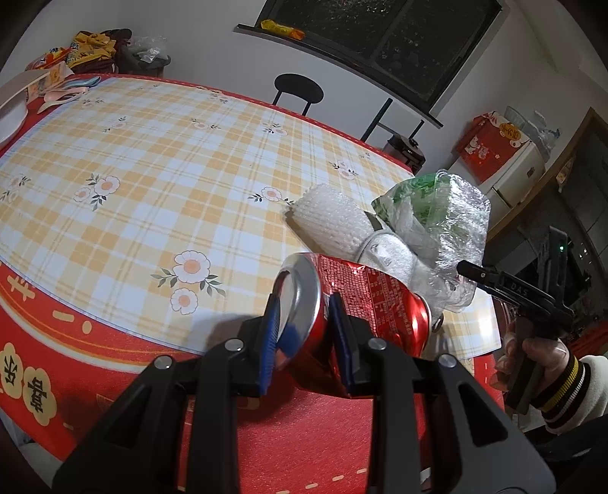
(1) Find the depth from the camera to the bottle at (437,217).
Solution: 274 mm
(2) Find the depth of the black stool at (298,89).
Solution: 946 mm
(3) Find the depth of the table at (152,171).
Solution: 264 mm
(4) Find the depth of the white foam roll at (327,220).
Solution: 286 mm
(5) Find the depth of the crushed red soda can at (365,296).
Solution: 125 mm
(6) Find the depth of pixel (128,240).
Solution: 196 mm
